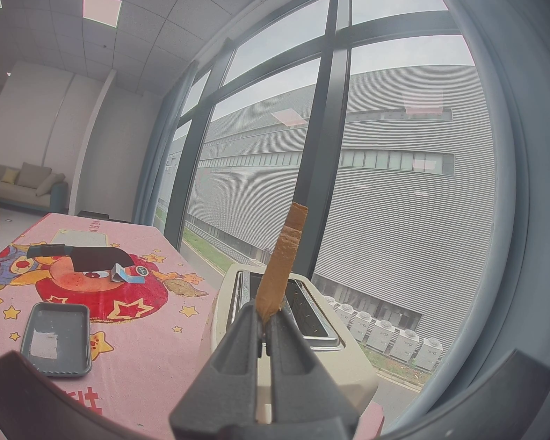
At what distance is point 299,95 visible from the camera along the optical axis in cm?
77.8

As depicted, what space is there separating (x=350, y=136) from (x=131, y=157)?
12.285ft

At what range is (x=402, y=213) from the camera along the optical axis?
444 millimetres

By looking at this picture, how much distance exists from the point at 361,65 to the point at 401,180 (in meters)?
0.50

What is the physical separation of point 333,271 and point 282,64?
1.16 m

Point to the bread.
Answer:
(282, 259)

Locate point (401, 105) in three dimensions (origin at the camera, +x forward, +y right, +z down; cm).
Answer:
(44.4, 40.2, -35.4)

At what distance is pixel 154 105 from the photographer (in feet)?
8.98

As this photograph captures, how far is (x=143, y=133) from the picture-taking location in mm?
2755

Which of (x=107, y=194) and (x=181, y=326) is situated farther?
(x=107, y=194)

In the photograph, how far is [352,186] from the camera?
0.55 metres

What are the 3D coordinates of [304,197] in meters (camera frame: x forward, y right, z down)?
(0.637, 0.105, -0.079)

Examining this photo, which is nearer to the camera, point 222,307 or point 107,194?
point 222,307

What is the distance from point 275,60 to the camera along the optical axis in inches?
37.55

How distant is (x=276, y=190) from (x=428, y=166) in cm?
60.4

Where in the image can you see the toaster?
(296, 316)

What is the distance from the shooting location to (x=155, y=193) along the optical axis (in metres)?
1.98

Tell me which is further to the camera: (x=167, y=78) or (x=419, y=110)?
(x=167, y=78)

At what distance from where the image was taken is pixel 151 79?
7.400 feet
